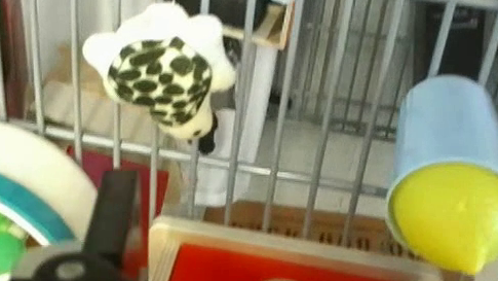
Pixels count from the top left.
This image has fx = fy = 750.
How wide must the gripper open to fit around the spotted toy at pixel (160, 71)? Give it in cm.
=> 5.5
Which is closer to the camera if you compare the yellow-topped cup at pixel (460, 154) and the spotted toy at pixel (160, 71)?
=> yellow-topped cup
